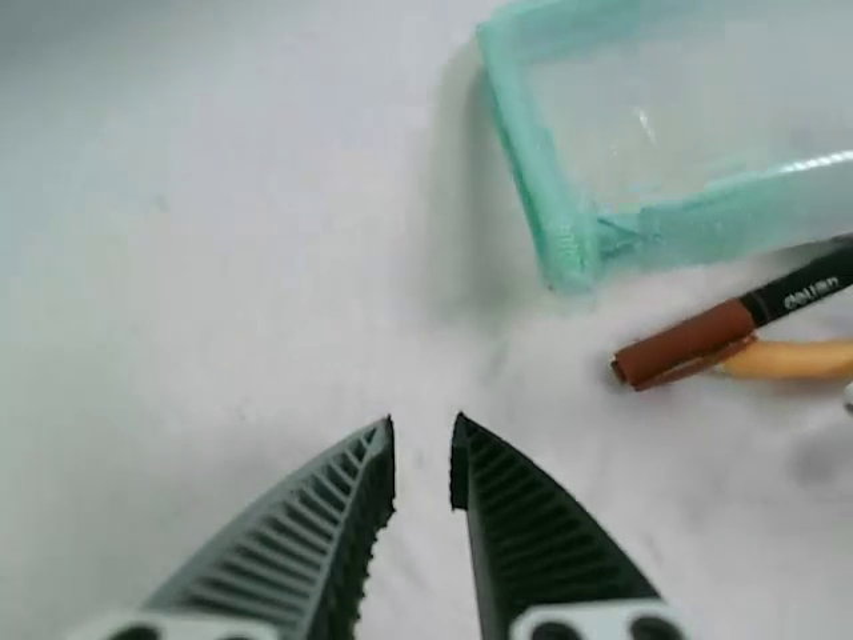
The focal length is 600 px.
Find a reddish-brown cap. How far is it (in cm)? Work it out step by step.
Position in the image: (715, 334)
Endpoints: (620, 378), (752, 317)
Size in pixels = sqrt((752 - 620)**2 + (378 - 317)**2) = 145 px
Actual size ~ 4.0 cm
Distance = focal length * actual size / size in pixels = 600 * 4.0 / 145 = 16.6 cm
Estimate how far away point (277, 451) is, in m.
0.203
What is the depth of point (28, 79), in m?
0.273
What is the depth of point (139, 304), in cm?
23.0
